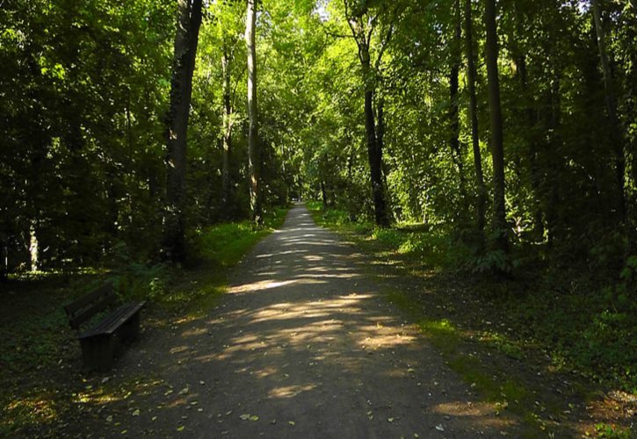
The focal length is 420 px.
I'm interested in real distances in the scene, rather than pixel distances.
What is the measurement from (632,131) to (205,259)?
32.9 ft

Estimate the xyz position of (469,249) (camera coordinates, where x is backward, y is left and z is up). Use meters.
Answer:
(-8.46, -3.04, -0.61)

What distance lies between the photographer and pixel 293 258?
1191cm

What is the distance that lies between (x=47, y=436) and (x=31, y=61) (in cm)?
846

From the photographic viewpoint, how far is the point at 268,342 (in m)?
5.76

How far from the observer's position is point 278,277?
380 inches

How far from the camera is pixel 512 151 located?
9.27 meters

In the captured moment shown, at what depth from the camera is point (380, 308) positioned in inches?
277

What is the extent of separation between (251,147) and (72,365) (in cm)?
1661

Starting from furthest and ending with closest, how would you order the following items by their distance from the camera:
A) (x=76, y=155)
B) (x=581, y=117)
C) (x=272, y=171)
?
(x=272, y=171) → (x=76, y=155) → (x=581, y=117)

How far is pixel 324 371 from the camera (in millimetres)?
4770

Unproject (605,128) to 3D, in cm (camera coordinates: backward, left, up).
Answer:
(-711, -486, 154)

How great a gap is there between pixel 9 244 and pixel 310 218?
23.1 metres

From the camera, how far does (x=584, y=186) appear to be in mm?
7527

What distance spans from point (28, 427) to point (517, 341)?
18.7 ft

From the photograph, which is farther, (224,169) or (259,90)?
(259,90)

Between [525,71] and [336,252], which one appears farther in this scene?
[336,252]

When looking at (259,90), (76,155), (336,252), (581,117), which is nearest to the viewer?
(581,117)

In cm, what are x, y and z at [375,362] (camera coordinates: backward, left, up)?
(-500, -68, -170)

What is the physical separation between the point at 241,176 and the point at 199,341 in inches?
1092

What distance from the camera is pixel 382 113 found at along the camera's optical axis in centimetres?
1828

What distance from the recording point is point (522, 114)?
31.6 feet

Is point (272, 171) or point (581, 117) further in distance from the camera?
point (272, 171)
